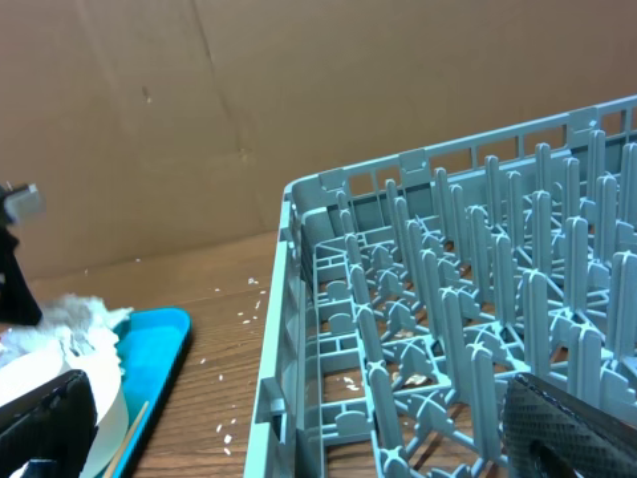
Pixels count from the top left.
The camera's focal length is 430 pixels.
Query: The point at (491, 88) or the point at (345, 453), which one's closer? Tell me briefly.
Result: I'd say the point at (345, 453).
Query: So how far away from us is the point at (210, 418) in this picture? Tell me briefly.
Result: 13.4 in, roughly.
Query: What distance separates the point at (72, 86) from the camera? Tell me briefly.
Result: Approximately 22.2 in.
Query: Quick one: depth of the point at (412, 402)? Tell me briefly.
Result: Approximately 11.2 in.
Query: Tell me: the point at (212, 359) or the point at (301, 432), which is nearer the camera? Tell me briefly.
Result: Looks like the point at (301, 432).
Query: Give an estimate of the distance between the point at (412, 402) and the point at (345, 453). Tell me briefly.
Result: 2.1 in or so.
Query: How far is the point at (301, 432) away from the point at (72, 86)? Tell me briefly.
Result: Somewhere around 22.0 in.
